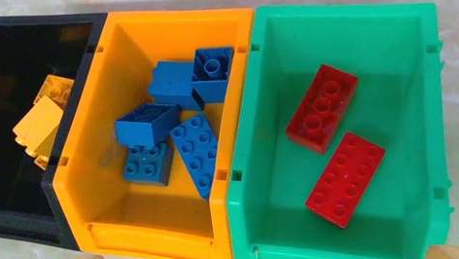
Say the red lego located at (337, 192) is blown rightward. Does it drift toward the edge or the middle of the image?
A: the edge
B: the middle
A
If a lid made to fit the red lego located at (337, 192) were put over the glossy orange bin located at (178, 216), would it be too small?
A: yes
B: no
A
